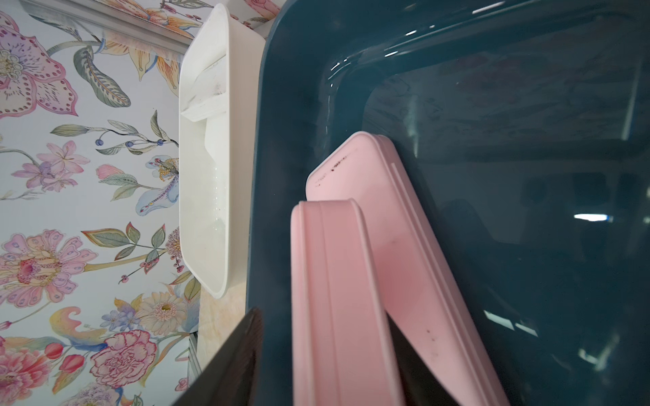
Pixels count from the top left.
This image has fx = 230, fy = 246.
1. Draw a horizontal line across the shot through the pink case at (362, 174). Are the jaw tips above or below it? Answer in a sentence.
The jaw tips appear below the pink case at (362, 174) in the shot.
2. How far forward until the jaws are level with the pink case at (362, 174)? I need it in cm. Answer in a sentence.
The approach-axis offset between the TCP and the pink case at (362, 174) is 8.4 centimetres.
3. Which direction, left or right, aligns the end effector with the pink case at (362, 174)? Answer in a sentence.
Measured against the claw, the pink case at (362, 174) lies right.
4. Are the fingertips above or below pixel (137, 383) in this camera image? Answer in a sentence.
In the camera image, the fingertips are above pixel (137, 383).
